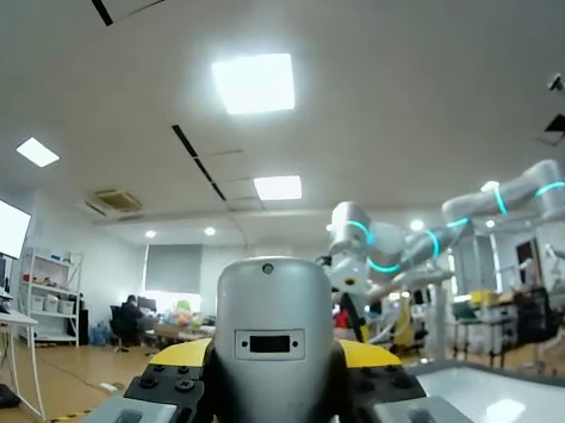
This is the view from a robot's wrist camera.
the spot at 91,178 depth - 9 feet
sensor-to-spot at 134,304 distance - 14 feet
3D distance between the probe near 274,344 and the spot at 134,304 - 18 feet
less depth (the spot at 111,199 vs the probe near 274,344) - the probe near 274,344
distance camera to the spot at 97,126 - 7 feet
the spot at 256,231 distance from lens - 16 feet
distance from camera to the spot at 303,203 - 13 feet
